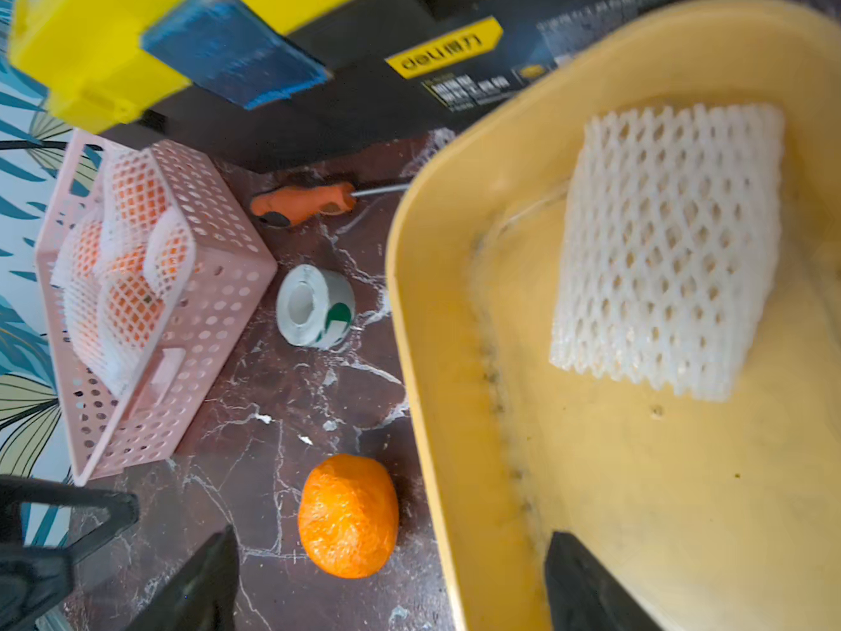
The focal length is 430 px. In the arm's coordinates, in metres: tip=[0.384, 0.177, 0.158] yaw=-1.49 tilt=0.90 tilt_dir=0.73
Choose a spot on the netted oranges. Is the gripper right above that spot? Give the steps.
Netted oranges: pixel (131, 278)
Spot straight below the gripper: (566, 478)
Error right in the picture ≈ -0.380 m
Error up in the picture ≈ 0.142 m
Picture right, in the arm's axes = (cos(yaw), sin(yaw)) = (cos(-1.49), sin(-1.49)) = (0.081, -0.997)
Picture up, in the arm's axes = (-sin(yaw), cos(yaw)) = (0.997, 0.081)
Move = error right × picture right + error up × picture up = -0.380 × (0.081, -0.997) + 0.142 × (0.997, 0.081) = (0.111, 0.390) m
Target = tip + move = (0.384, 0.177) + (0.111, 0.390) = (0.495, 0.567) m
Length of the move = √(0.111² + 0.390²) = 0.405 m
Lined up (within 0.02 m)? 0.405 ≥ 0.02, so no
